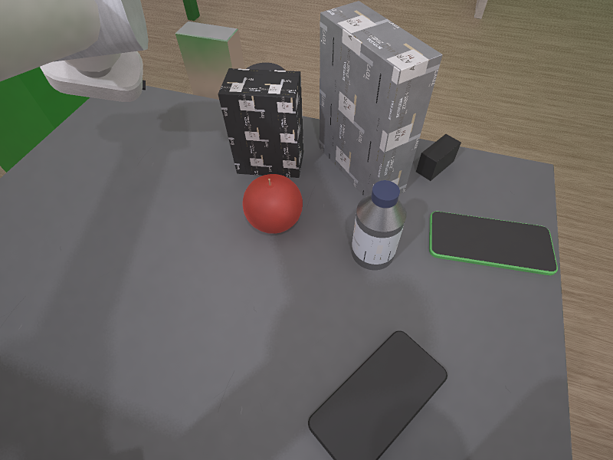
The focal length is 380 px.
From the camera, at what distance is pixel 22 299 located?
0.49 m

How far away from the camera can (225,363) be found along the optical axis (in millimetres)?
433

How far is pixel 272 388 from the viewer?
415mm

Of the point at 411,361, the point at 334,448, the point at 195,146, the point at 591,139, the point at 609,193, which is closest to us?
the point at 334,448

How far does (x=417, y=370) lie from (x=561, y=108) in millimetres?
1839

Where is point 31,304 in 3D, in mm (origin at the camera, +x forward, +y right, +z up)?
(482, -349, -95)

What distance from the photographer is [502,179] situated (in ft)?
1.94

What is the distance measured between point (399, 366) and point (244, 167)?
14.46 inches

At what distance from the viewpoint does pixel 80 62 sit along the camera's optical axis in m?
0.39

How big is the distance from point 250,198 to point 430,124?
4.673 ft

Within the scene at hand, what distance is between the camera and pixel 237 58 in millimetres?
1682

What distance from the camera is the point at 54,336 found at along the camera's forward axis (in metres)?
0.46

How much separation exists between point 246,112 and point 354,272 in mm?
259

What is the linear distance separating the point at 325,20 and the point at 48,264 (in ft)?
1.59

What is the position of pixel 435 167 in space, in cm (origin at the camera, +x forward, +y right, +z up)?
(56.9, 19.4, 9.4)

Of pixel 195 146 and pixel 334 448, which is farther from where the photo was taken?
pixel 195 146

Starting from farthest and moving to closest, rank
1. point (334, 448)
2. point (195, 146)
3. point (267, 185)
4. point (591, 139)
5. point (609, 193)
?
point (591, 139)
point (609, 193)
point (195, 146)
point (267, 185)
point (334, 448)

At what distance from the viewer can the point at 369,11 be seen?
18.32 inches

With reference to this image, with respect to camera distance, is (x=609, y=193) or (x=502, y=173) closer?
(x=502, y=173)

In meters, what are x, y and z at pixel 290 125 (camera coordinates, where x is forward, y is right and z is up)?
(0.521, -0.023, 0.144)

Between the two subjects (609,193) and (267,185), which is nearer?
(267,185)

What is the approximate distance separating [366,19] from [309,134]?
0.24 meters

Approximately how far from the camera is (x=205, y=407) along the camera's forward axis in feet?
1.33
